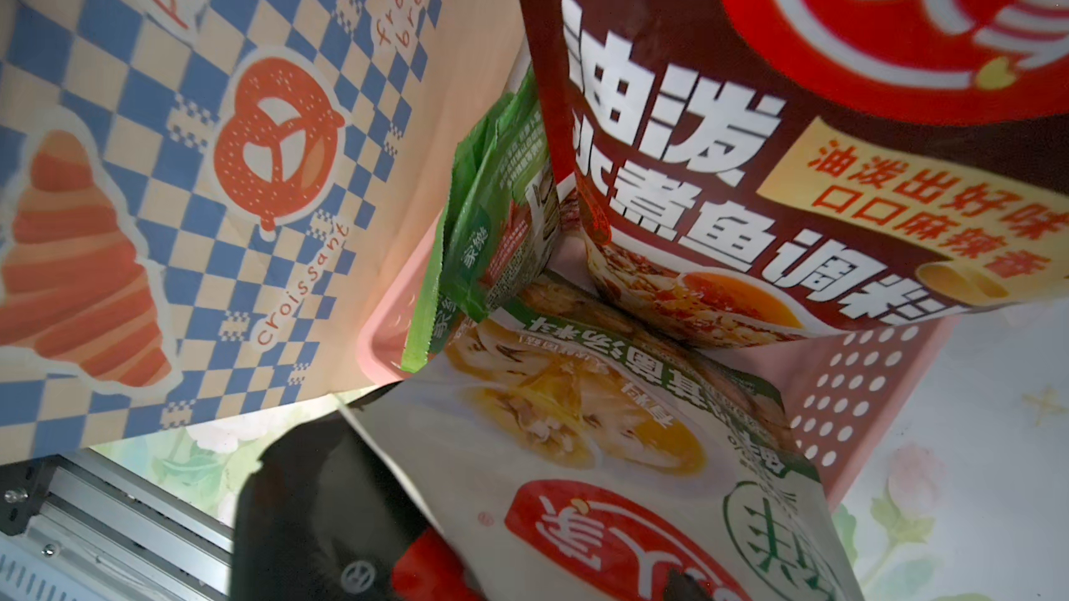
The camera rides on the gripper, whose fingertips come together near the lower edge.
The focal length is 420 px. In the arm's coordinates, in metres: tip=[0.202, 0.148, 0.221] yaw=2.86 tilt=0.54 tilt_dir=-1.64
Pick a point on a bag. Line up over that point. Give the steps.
Bag: at (832, 149)
Going straight down, the gripper lands at: (558, 451)
Gap right in the picture ≈ 0.076 m
Gap up in the picture ≈ 0.101 m
Picture right, in the arm's axes = (cos(yaw), sin(yaw)) = (cos(2.86), sin(2.86)) = (-0.961, 0.278)
Picture up, in the arm's axes = (-sin(yaw), cos(yaw)) = (-0.278, -0.961)
Move = gap right * picture right + gap up * picture up = 0.076 * (-0.961, 0.278) + 0.101 * (-0.278, -0.961) = (-0.101, -0.076) m
Goal = tip + move = (0.202, 0.148) + (-0.101, -0.076) = (0.101, 0.072) m
Distance to move = sqrt((-0.101)^2 + (-0.076)^2) = 0.126 m
Lined up already (within 0.02 m)? 0.126 >= 0.02, so no
